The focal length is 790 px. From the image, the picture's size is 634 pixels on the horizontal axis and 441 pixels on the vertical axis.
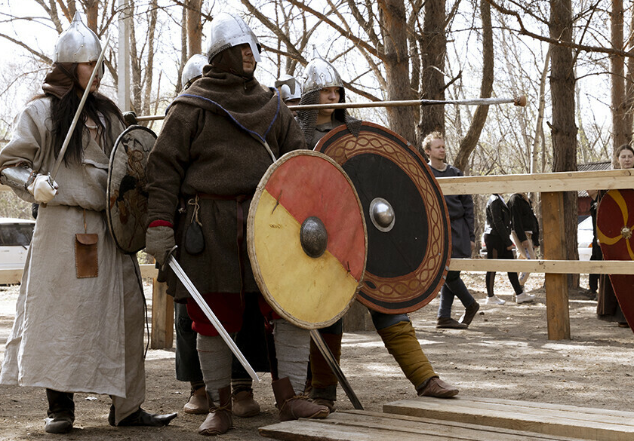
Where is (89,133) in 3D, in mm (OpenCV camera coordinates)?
(-948, -362, 3288)

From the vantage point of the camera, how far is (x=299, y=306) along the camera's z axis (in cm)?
291

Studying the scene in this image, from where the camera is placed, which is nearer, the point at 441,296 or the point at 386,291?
the point at 386,291

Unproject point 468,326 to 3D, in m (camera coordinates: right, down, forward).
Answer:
(1.36, 0.95, 7.04)

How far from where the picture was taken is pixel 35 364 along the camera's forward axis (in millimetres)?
3059

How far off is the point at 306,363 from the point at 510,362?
7.74 ft

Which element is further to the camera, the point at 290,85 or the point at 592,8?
the point at 592,8

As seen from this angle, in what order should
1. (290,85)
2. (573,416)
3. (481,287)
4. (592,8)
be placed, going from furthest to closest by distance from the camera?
(481,287) > (592,8) > (290,85) > (573,416)

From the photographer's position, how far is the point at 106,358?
10.4ft

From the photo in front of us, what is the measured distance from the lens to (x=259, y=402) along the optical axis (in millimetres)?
3900

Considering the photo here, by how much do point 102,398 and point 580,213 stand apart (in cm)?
3535

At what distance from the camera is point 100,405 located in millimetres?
3874

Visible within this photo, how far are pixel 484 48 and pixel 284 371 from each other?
9.09 metres

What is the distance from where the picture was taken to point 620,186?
5.50 metres

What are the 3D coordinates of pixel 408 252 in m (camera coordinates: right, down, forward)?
(0.41, 0.14, 3.55)

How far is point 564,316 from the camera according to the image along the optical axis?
5980mm

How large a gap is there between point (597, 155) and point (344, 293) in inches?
1727

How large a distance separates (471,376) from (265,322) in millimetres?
1621

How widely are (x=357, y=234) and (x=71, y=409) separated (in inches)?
54.6

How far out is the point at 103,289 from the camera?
127 inches

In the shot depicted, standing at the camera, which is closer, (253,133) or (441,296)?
(253,133)

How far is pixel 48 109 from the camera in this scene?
3.23 m

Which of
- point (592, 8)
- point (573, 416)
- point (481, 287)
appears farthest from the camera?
point (481, 287)
